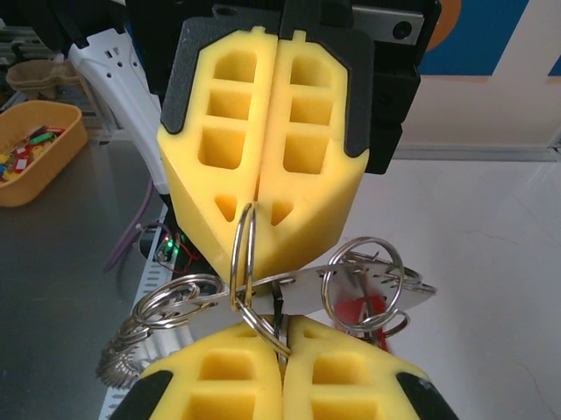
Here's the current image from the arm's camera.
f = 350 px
Question: Give me the depth of the surface at column 536, row 301.
Answer: Somewhere near 50.4 cm.

Question: what is distance between the surface at column 70, row 168 and the surface at column 43, row 38
Answer: It's about 38.1 cm.

Question: I'd like the distance from the camera to the surface at column 43, row 38.
Answer: Roughly 35.2 cm from the viewpoint.

Question: Could you estimate how far the surface at column 508, row 404 is from the camera?
Answer: 41.8 cm.

